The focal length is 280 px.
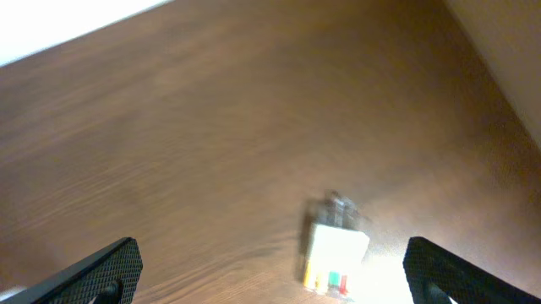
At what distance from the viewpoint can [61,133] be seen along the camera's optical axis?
399mm

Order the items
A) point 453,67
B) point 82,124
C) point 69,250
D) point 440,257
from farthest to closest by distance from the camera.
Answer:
1. point 453,67
2. point 82,124
3. point 69,250
4. point 440,257

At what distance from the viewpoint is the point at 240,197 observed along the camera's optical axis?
38.8 cm

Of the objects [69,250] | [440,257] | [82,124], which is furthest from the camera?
[82,124]

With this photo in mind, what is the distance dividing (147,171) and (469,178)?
0.47m

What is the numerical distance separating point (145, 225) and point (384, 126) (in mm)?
373

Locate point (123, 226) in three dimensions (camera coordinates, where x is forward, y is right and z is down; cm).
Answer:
(37.7, -19.9, 10.5)

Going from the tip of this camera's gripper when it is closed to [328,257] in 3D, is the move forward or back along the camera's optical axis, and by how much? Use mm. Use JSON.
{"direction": "forward", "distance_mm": 255}

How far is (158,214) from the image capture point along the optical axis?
381mm

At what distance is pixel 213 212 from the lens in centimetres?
38.3

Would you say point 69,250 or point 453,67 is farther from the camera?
point 453,67

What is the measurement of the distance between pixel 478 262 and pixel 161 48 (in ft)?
1.84

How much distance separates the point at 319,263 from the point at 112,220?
289mm

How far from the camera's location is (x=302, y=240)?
379mm

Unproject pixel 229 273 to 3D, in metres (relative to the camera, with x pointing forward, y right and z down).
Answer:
(0.369, -0.052, 0.165)

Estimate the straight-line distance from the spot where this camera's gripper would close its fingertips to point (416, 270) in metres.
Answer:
0.05

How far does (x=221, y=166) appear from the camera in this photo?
395mm

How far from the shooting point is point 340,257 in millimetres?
350

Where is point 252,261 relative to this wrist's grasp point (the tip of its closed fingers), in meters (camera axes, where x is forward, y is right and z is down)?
(0.278, -0.021, 0.115)

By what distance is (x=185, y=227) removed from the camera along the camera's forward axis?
37.8 cm

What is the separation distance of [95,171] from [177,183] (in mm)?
118

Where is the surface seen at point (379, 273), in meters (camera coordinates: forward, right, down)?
(0.373, 0.153, 0.167)

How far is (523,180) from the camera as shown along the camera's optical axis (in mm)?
402

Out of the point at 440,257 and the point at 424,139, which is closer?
the point at 440,257

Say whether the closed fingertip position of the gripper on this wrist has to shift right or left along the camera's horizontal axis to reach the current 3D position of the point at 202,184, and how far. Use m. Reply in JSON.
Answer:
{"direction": "left", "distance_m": 0.093}

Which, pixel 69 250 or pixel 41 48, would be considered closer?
pixel 69 250

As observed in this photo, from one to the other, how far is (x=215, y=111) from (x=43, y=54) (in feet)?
0.94
